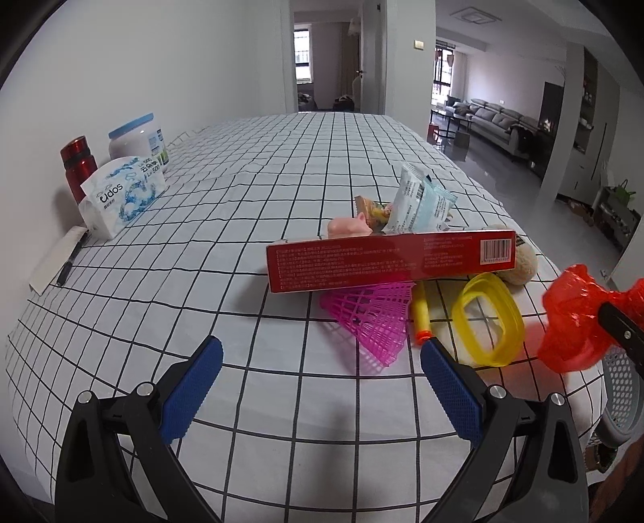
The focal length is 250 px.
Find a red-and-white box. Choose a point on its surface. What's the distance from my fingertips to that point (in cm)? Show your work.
Where the fingertips would meet: pixel (321, 333), depth ≈ 13.1 cm
Red-and-white box: pixel (318, 264), depth ≈ 17.1 cm
Forward = object depth − fingertip depth = 17.1 − 13.1 = 4.0 cm
Right of the fingertips ≈ -0.2 cm
Down from the fingertips ≈ -3.8 cm
Distance = √(forward² + right² + down²) = √(4.0² + (-0.2)² + (-3.8)²) = 5.5 cm
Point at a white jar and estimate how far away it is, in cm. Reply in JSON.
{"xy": [139, 136], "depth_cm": 36.9}
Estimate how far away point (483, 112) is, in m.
3.853
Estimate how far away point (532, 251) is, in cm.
19.2
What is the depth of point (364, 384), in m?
0.153
